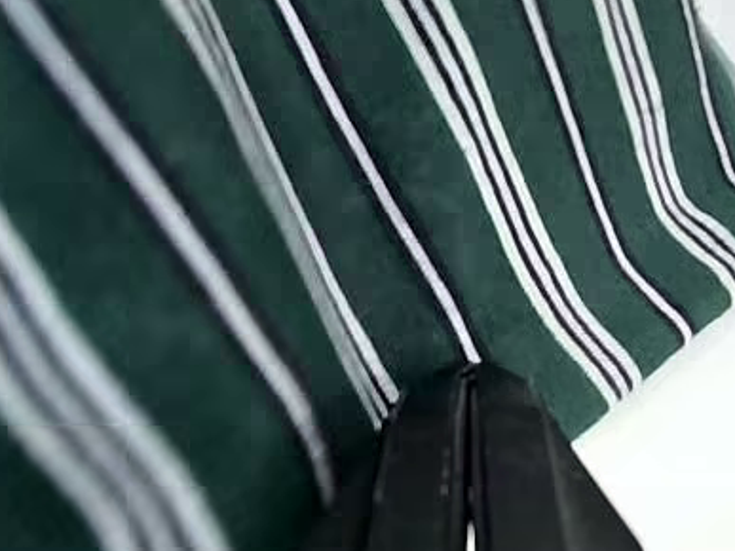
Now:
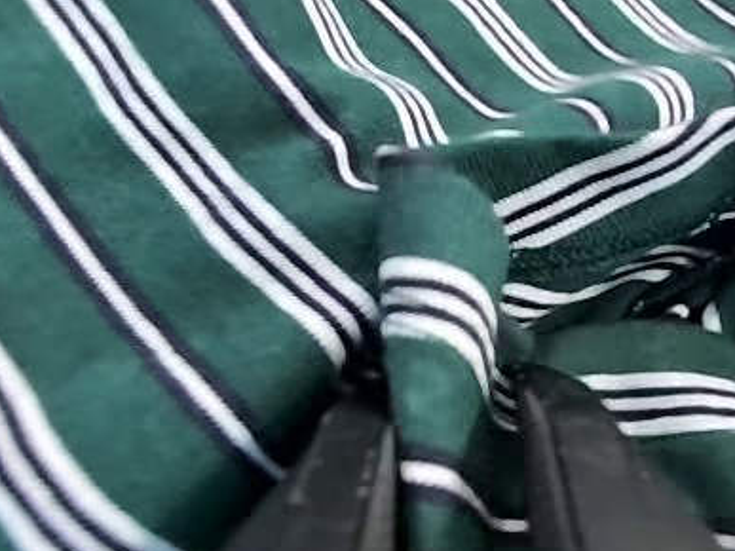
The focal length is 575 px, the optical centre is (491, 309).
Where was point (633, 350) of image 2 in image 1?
moved
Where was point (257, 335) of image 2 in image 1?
moved
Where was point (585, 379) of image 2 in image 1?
moved
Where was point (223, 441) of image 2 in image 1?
moved
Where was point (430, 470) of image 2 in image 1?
moved
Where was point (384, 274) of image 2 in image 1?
moved
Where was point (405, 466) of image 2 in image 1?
moved
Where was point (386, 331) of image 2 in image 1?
moved
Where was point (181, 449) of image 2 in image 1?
moved
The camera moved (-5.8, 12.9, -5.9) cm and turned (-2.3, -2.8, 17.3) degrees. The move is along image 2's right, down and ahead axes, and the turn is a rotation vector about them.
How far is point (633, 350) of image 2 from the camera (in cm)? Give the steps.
Same point in image 1: it moved, so can't triangulate
Depth ≈ 10.6 cm
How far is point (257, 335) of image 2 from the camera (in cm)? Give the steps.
Same point in image 1: it moved, so can't triangulate
Depth ≈ 9.1 cm
